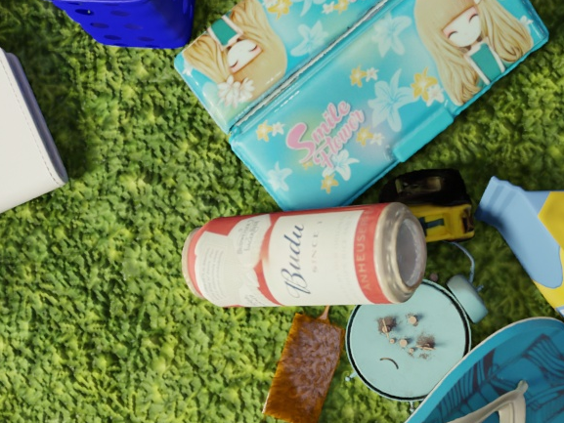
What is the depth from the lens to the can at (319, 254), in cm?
62.6
